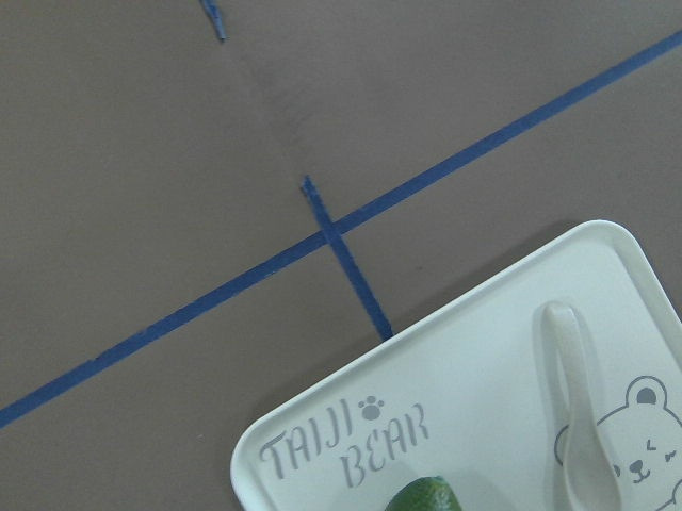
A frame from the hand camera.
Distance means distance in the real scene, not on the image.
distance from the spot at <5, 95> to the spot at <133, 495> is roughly 266 millimetres
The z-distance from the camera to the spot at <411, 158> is 342 millimetres.
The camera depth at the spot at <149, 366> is 316 millimetres.
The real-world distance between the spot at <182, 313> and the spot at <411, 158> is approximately 185 millimetres.
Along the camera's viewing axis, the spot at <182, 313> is 319 millimetres out.
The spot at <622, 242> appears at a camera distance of 350 millimetres.
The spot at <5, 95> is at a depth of 312 millimetres.
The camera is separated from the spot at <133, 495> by 312 millimetres.
